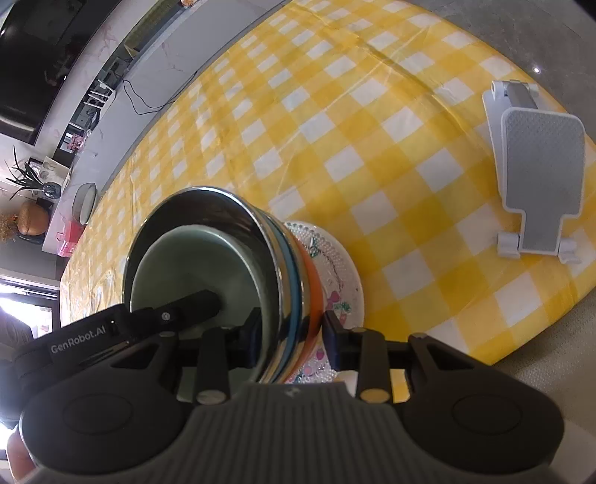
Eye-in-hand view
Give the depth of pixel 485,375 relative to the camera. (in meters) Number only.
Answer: 0.056
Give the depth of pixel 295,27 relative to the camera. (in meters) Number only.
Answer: 0.325
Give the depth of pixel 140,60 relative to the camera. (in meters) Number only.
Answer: 1.205
